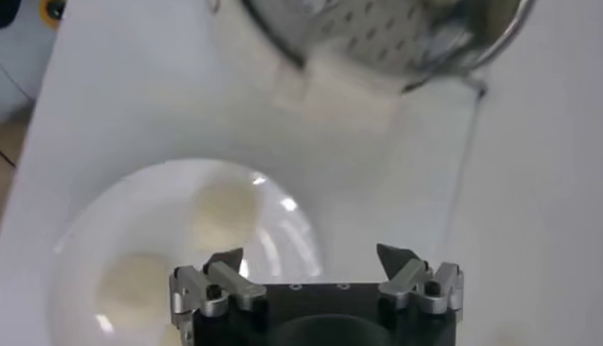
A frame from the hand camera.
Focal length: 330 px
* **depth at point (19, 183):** 34.5 cm
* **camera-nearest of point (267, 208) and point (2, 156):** point (267, 208)
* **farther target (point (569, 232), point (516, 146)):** point (516, 146)
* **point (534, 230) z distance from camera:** 43.9 cm
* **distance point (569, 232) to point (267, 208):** 37.5 cm
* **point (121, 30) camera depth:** 37.6 cm
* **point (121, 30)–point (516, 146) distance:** 55.6 cm
